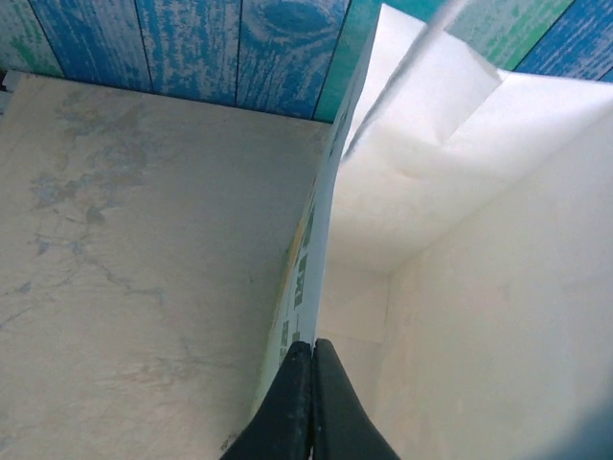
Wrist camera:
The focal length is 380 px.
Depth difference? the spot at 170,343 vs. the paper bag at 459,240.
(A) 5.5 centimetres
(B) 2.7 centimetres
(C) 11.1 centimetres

A

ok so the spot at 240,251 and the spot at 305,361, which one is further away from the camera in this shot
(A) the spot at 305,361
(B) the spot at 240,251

B

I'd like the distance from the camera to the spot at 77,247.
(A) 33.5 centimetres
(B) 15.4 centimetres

A

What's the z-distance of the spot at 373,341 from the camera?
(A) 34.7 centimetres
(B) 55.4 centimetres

A

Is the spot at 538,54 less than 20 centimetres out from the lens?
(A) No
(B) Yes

A

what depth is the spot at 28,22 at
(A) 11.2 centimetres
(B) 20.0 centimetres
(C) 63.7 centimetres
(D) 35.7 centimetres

D

